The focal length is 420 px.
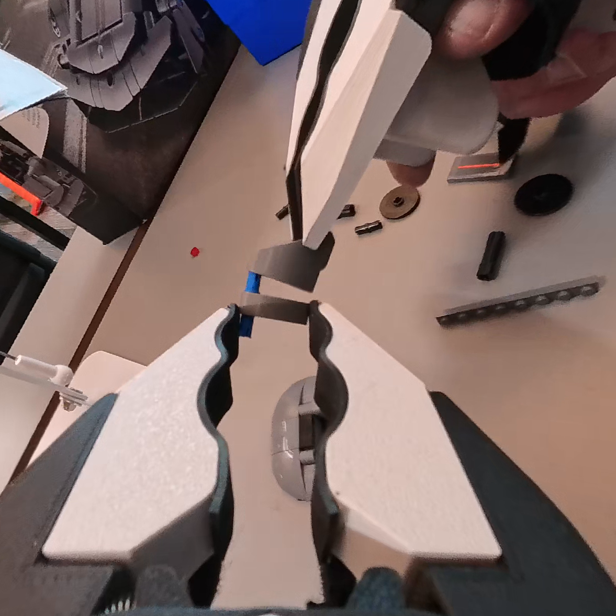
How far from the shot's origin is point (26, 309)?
3.702ft

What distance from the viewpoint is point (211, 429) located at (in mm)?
81

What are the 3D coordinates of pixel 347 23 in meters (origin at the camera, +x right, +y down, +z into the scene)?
(0.012, -0.092, 0.153)

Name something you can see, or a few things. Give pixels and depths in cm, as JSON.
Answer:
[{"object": "grey curved sub-assembly", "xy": [288, 436], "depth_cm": 21.5}, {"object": "blue pin", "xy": [250, 288], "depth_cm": 14.6}]

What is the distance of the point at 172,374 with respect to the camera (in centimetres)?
9.6

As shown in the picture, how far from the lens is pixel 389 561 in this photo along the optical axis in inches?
2.40

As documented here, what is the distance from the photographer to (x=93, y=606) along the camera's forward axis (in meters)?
0.050

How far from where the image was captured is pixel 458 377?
20.0 centimetres

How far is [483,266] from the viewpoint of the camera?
21.4 centimetres

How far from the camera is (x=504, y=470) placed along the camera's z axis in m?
0.076
